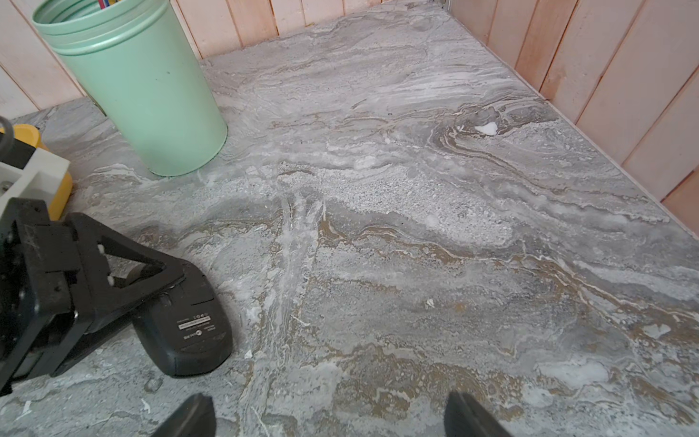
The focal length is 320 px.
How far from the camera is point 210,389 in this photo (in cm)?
22.9

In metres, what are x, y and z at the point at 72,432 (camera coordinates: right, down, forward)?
(-0.207, 0.149, 0.222)

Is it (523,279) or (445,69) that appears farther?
(445,69)

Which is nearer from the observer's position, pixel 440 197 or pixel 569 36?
pixel 440 197

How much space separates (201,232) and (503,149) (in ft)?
1.027

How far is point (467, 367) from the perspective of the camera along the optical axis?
0.222 metres

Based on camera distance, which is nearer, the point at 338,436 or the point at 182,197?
the point at 338,436

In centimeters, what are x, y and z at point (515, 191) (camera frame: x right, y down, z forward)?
(15.0, -2.3, 29.9)

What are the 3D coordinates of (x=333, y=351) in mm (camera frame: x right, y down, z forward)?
(-13, 93, 236)

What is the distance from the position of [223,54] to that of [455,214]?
1.465 ft

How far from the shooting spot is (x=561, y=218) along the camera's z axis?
0.917ft

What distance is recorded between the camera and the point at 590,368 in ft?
0.705

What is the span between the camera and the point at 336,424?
0.686ft

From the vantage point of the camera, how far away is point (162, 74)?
29.6 centimetres

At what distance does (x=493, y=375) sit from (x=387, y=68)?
1.186ft

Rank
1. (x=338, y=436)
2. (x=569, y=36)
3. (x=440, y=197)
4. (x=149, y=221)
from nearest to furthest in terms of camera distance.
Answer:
1. (x=338, y=436)
2. (x=440, y=197)
3. (x=149, y=221)
4. (x=569, y=36)

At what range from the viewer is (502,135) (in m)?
0.341

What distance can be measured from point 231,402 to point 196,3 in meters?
0.544

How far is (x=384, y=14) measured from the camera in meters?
0.519

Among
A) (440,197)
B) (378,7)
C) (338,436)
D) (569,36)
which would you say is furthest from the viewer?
(378,7)

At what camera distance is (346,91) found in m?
0.417

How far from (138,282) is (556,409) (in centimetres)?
27.5

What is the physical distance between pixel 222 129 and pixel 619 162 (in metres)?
0.451
